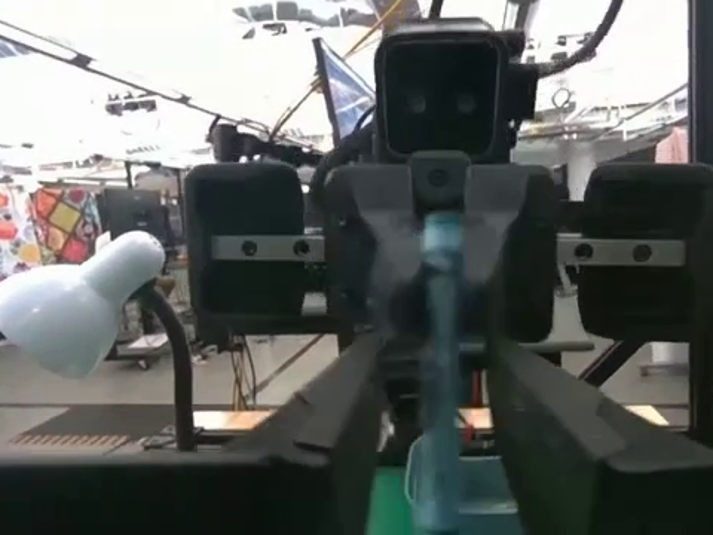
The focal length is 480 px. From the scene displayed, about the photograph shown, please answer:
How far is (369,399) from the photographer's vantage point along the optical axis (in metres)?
0.09

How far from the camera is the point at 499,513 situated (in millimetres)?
375

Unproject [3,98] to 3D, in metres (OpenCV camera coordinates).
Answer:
(-3.152, -1.512, 4.534)

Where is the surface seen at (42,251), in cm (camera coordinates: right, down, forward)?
(-289.9, -14.4, 464.9)

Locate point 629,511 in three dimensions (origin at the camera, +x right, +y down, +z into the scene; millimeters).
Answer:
(32, 29, 53)

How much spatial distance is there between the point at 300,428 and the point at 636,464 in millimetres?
42

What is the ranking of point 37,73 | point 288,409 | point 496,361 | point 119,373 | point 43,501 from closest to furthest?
point 43,501
point 288,409
point 496,361
point 119,373
point 37,73

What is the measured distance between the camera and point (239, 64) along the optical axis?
4020 mm

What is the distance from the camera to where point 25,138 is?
4645mm

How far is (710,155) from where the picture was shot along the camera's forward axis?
19.55 inches

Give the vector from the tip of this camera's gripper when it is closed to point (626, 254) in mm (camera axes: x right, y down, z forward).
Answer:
(78, -25, 56)

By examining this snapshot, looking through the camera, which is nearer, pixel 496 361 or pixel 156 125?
pixel 496 361

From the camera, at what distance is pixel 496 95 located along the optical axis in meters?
0.18

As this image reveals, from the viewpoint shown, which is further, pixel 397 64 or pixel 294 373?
pixel 294 373

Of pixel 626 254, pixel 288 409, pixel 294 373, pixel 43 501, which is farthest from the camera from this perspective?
pixel 294 373

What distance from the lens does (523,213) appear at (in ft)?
0.50

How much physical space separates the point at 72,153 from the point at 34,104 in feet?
1.67

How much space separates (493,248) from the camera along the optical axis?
12.8cm

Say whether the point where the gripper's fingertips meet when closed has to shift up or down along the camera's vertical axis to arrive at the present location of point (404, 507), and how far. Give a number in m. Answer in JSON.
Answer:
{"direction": "down", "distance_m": 0.245}

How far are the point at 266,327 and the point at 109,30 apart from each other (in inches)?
168.42

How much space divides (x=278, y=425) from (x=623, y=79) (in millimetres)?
4438

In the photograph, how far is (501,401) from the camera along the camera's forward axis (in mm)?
95

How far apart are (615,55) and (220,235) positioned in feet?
14.32

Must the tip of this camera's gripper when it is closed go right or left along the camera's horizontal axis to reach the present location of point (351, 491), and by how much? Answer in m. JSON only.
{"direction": "left", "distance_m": 0.019}

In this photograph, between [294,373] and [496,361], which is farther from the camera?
[294,373]

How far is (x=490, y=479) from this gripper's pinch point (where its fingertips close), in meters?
0.47

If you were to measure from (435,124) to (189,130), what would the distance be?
15.975 ft
